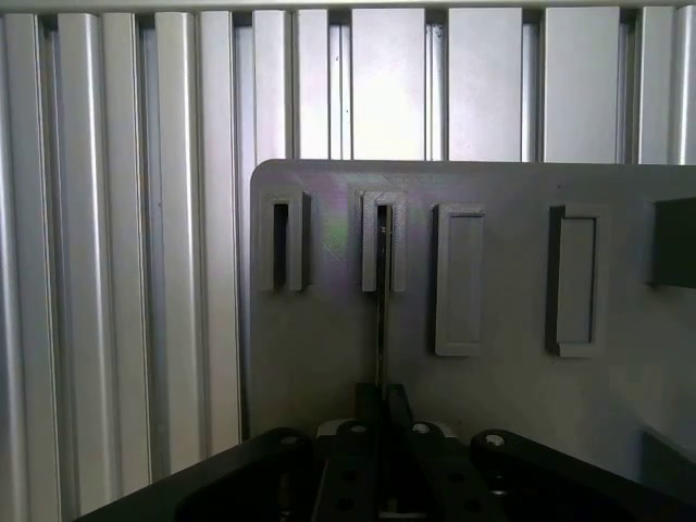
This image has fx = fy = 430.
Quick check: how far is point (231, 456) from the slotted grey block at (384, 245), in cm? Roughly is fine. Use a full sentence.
The actual distance between point (231, 456) and the slotted grey block at (384, 245) is close to 9 centimetres.
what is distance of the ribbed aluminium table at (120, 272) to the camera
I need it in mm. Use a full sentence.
Along the camera's viewing axis, the ribbed aluminium table at (120, 272) is 181 millimetres out.
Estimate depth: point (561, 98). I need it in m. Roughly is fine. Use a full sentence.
Point (561, 98) sits 0.17 metres from the camera.
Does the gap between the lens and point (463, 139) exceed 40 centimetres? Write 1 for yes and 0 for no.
0
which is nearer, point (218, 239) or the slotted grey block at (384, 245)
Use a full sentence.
Between point (218, 239) and the slotted grey block at (384, 245), the one more in the foreground is the slotted grey block at (384, 245).
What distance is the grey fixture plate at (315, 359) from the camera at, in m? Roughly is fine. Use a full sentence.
Seen from the camera, the grey fixture plate at (315, 359) lies at a depth of 0.17 metres.
